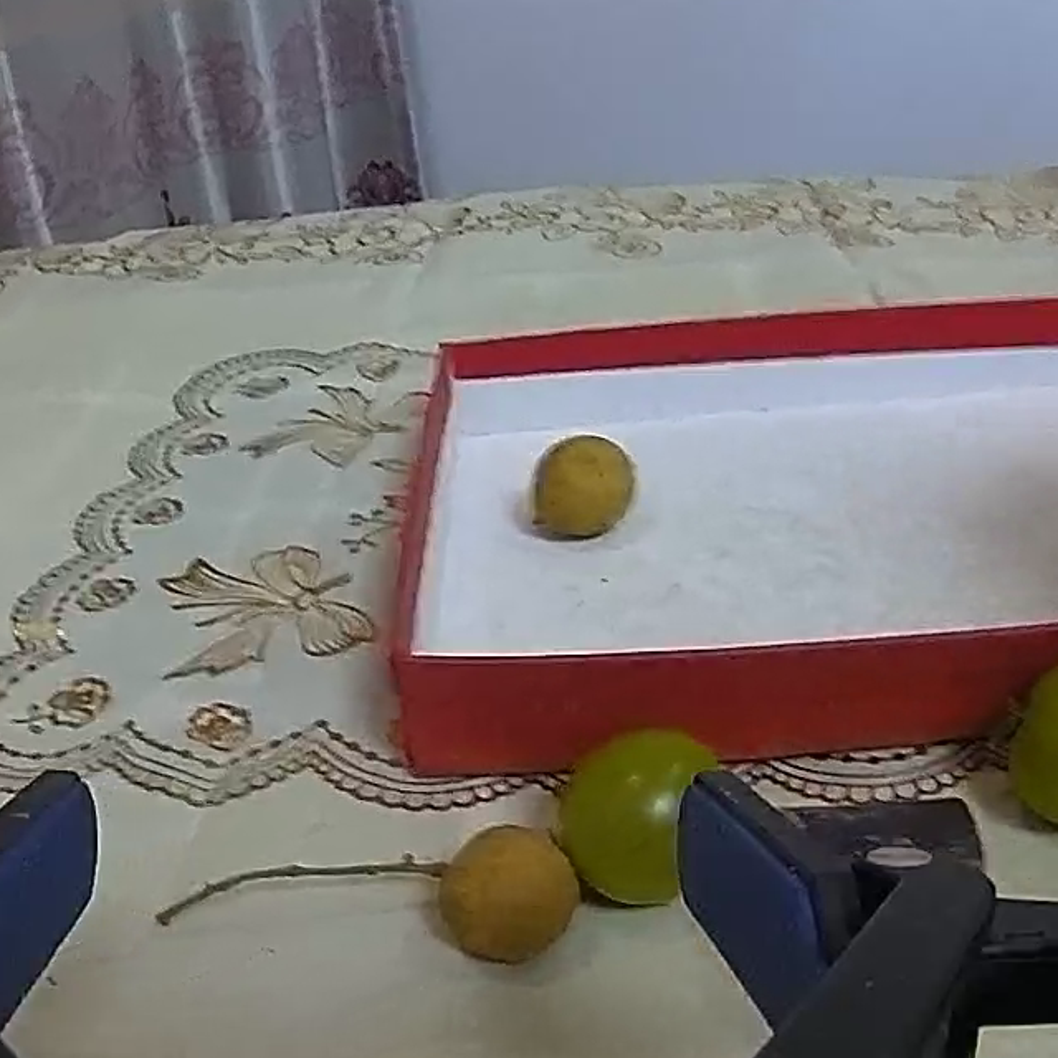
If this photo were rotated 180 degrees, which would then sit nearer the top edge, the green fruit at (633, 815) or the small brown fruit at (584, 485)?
The green fruit
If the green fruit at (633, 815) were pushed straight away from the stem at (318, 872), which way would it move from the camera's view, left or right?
Right
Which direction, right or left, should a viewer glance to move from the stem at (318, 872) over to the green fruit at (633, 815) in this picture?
Right
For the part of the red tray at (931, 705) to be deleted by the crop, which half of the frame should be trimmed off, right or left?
Right
